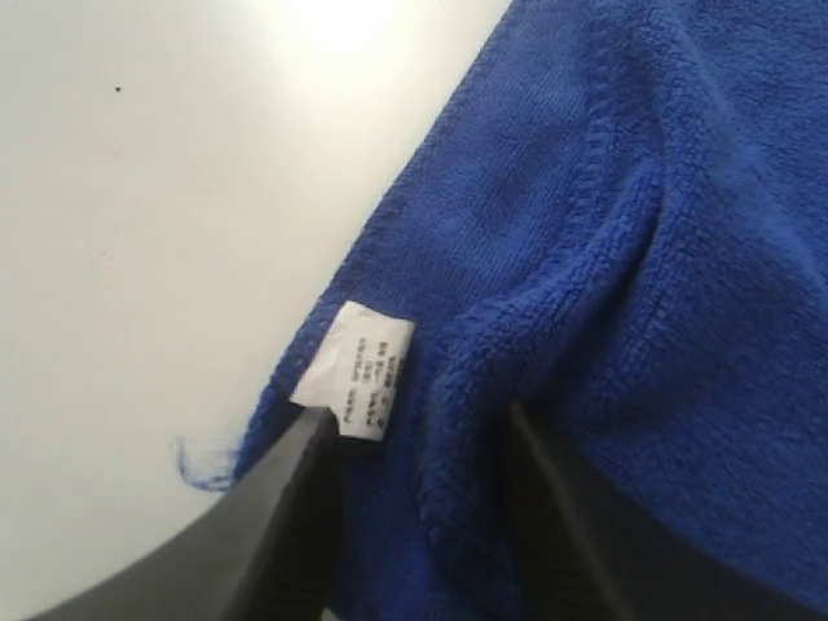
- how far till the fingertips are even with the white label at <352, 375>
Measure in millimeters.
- roughly 16 mm
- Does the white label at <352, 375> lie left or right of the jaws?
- left
